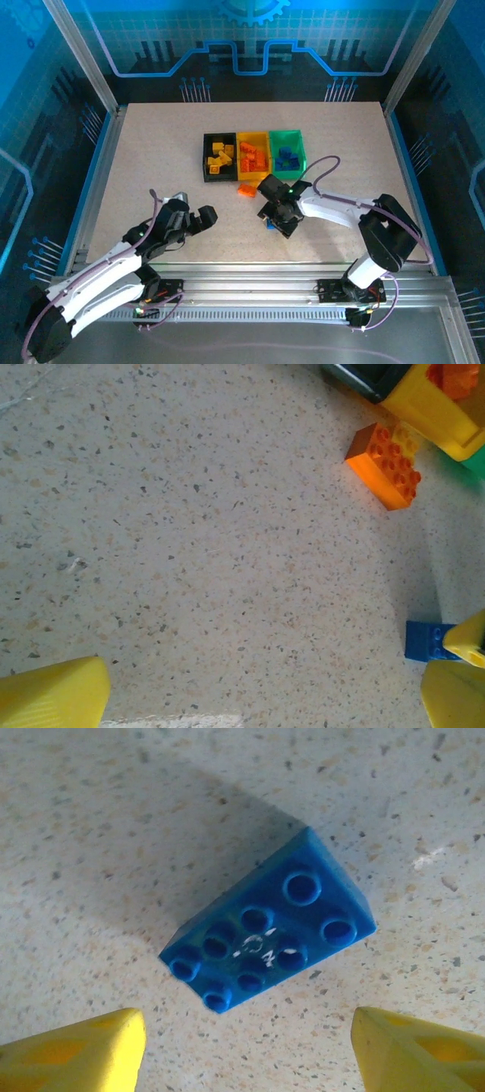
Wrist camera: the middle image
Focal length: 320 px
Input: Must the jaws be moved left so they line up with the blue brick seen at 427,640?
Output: No
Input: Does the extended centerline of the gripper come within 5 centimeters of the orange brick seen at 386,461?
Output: No
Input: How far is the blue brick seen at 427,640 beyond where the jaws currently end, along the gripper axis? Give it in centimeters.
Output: 13.6
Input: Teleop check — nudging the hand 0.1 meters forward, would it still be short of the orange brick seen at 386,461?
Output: Yes
